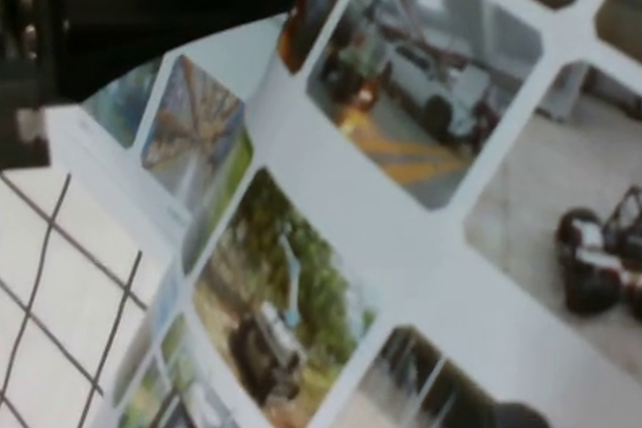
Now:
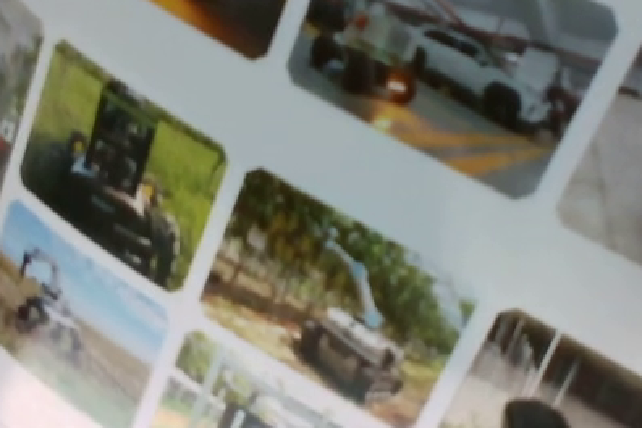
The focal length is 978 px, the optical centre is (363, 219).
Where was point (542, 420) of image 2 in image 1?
on the gripper
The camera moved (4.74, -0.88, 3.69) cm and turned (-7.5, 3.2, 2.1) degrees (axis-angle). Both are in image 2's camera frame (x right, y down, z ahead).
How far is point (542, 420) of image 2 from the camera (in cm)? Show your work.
In image 1: it moves with the camera, so can't triangulate
Estimated depth ~ 11.0 cm
